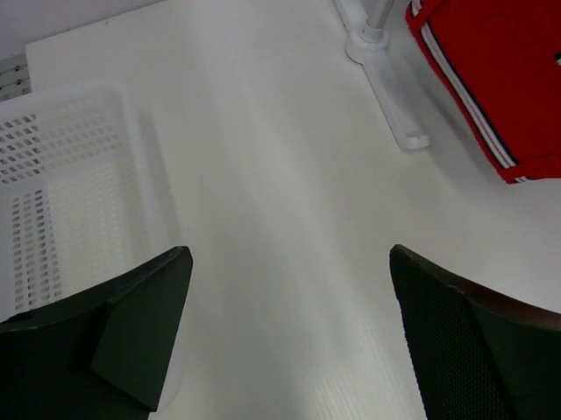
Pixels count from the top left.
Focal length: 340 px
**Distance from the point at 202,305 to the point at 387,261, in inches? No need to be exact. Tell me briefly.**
About 9 inches apart.

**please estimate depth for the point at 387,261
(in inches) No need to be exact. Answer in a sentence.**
The depth is 16 inches.

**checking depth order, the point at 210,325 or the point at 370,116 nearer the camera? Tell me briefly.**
Looks like the point at 210,325.

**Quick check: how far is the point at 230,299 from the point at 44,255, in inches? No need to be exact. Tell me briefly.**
About 9 inches, straight-line.

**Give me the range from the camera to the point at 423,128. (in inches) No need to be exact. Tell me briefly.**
18 inches or so.

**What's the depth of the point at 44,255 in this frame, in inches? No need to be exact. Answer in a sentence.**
The point at 44,255 sits about 16 inches away.

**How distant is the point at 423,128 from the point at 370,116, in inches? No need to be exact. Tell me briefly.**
About 3 inches, straight-line.

